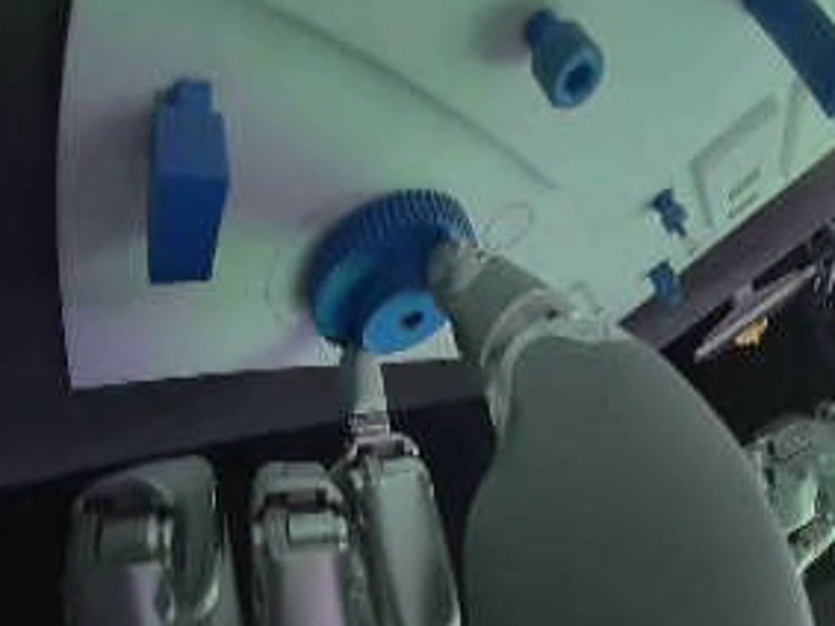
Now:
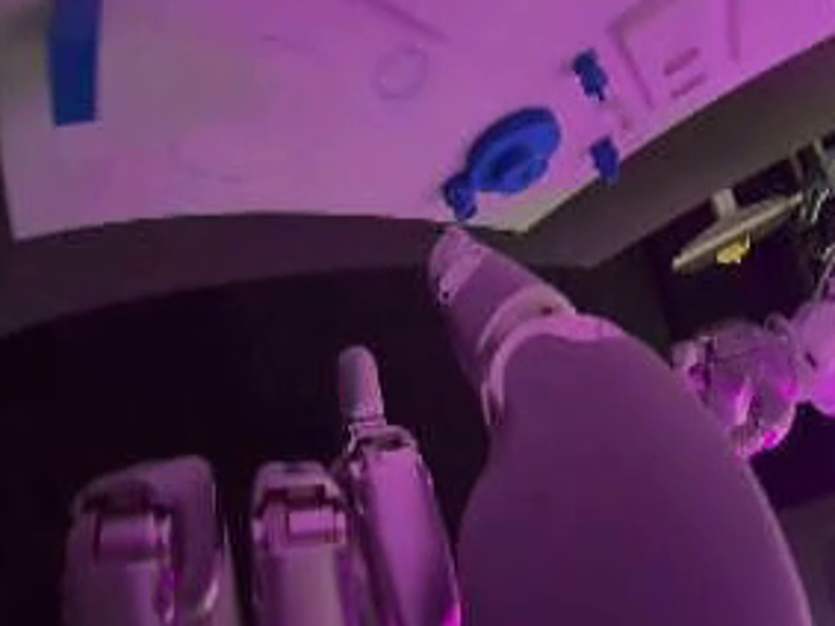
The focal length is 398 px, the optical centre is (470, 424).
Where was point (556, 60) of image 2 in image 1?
[640, 199]
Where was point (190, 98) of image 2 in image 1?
[283, 247]
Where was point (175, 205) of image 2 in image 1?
[249, 359]
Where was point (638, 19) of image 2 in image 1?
[717, 154]
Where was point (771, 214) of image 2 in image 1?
[786, 291]
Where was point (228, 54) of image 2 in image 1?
[334, 200]
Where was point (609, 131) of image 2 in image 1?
[669, 255]
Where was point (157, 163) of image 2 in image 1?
[236, 316]
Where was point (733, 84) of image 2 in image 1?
[778, 192]
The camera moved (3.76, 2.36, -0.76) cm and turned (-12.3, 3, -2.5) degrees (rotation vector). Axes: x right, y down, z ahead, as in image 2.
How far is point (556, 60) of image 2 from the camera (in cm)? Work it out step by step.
In image 1: (640, 199)
Lens distortion: too large to triangulate
Estimated depth ≈ 16.4 cm
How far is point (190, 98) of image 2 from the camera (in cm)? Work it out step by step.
In image 1: (283, 247)
Lens distortion: too large to triangulate
Estimated depth ≈ 9.7 cm
